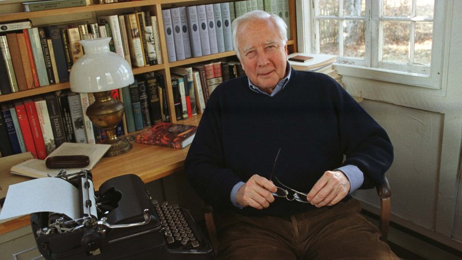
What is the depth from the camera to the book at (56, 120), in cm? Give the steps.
Edges: (50, 94), (61, 144)
Physical size parallel to the image plane ≈ 23.8 cm
Size in the image = sqrt((61 - 50)^2 + (144 - 94)^2) = 51 px
Focal length ≈ 420 px
Distance = focal length * physical size / size in the image = 420 * 23.8 / 51 = 196.0 cm
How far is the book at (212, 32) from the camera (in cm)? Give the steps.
Edges: (208, 4), (214, 53)
Physical size parallel to the image plane ≈ 27.5 cm
Size in the image = sqrt((214 - 208)^2 + (53 - 4)^2) = 49 px
Distance = focal length * physical size / size in the image = 420 * 27.5 / 49 = 235.7 cm
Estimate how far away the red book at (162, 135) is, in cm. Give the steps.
Edges: (137, 134), (192, 140)
Physical size parallel to the image plane ≈ 26.7 cm
Size in the image = sqrt((192 - 137)^2 + (140 - 134)^2) = 55 px
Distance = focal length * physical size / size in the image = 420 * 26.7 / 55 = 203.9 cm
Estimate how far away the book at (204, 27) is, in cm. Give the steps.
Edges: (200, 5), (206, 55)
Physical size parallel to the image plane ≈ 27.5 cm
Size in the image = sqrt((206 - 200)^2 + (55 - 5)^2) = 50 px
Distance = focal length * physical size / size in the image = 420 * 27.5 / 50 = 231.0 cm
